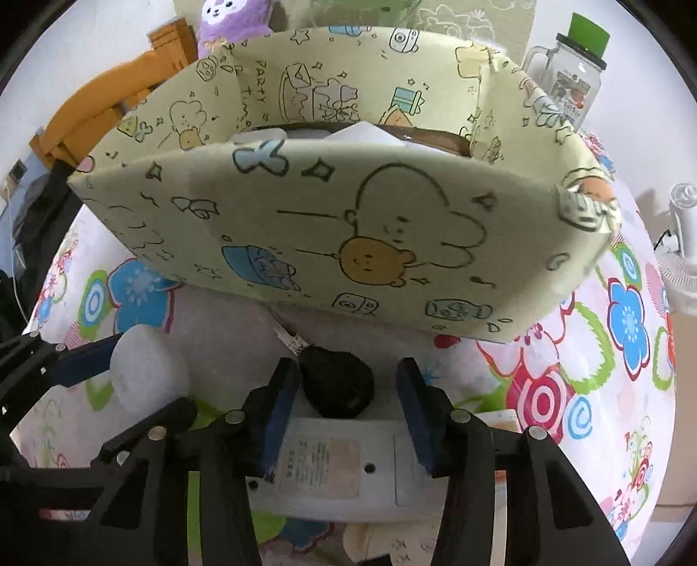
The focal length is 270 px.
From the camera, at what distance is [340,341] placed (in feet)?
0.426

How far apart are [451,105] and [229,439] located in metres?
0.212

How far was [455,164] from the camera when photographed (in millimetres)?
40

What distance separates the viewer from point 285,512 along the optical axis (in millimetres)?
75

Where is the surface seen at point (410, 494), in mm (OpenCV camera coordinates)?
(23, 71, 76)

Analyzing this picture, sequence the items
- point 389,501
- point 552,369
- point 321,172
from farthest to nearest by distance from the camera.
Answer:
point 552,369 > point 389,501 > point 321,172

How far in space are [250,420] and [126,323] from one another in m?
0.137

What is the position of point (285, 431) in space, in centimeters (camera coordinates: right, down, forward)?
(-2.4, 5.2, 9.4)

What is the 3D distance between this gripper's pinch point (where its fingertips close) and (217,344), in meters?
0.071

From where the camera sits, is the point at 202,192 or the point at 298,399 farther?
the point at 298,399

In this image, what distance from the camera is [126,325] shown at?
0.445 feet

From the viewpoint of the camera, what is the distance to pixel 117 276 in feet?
0.494

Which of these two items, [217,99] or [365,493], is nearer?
[365,493]

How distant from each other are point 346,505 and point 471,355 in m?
0.093

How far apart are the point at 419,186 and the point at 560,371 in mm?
148

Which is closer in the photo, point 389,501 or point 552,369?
point 389,501

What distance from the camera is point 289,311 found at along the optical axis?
136 mm

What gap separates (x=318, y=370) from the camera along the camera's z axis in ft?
0.384

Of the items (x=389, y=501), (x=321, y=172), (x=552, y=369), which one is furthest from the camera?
(x=552, y=369)

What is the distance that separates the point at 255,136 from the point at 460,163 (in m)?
0.155

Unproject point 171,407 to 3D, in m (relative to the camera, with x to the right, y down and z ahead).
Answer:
(-0.076, 0.048, 0.092)

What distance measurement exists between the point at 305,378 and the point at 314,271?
0.059 meters

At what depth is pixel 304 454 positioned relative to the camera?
0.289 ft

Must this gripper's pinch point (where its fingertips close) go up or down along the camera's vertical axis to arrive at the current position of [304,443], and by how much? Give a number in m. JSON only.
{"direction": "down", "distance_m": 0.019}

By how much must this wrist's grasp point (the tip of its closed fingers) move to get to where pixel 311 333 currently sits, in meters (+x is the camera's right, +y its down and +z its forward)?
(-0.019, -0.019, 0.002)

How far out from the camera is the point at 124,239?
0.094 meters

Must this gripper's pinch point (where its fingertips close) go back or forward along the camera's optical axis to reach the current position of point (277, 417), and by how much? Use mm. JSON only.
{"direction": "back", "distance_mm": 47}
